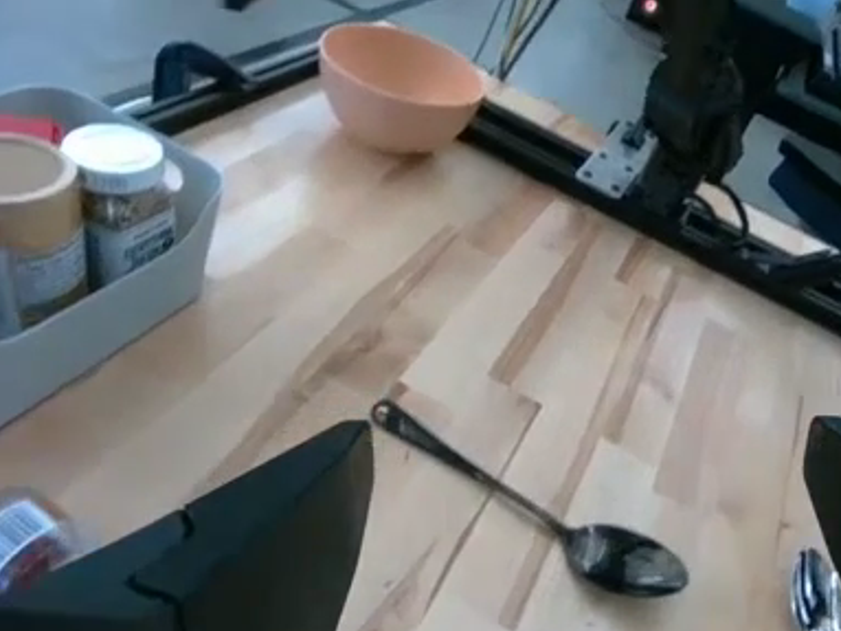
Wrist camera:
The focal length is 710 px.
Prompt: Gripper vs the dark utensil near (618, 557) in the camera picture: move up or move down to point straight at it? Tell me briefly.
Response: Needs to go down.

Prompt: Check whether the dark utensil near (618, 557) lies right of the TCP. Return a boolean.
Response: true

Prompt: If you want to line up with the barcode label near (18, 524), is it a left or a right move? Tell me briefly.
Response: Looks like left.

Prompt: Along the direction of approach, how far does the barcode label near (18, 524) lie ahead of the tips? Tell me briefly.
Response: 0.136 m along the approach axis.

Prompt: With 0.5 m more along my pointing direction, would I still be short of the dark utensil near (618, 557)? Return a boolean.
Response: false

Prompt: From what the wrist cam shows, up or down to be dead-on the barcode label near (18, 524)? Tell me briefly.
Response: In the picture, down.

